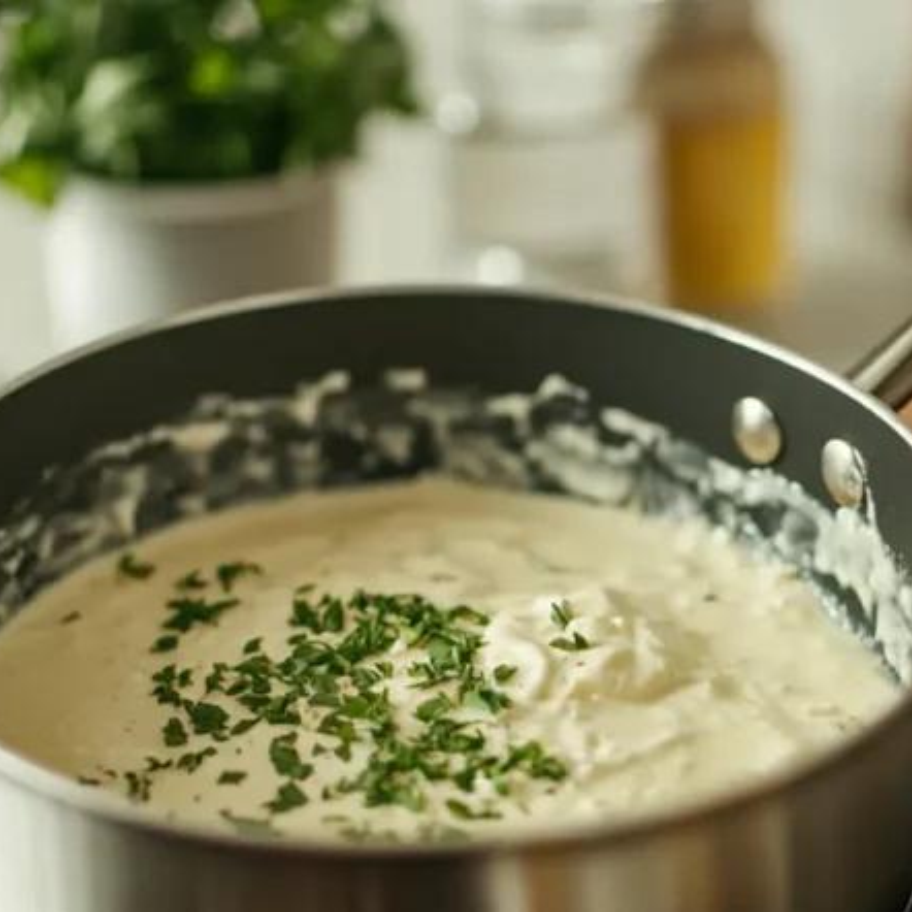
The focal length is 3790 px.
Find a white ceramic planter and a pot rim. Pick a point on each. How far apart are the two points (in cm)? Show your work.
White ceramic planter: pixel (182, 248), depth ≈ 117.3 cm
Pot rim: pixel (407, 851), depth ≈ 79.5 cm
Offset across the image ≈ 18.6 cm
Depth offset = 117.3 − 79.5 = 37.8 cm
Total distance = √(offset across the image² + depth offset²) = √(18.6² + 37.8²) = 42.1 cm
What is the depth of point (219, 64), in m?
1.139
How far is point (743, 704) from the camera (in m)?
0.977
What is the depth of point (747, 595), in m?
1.042
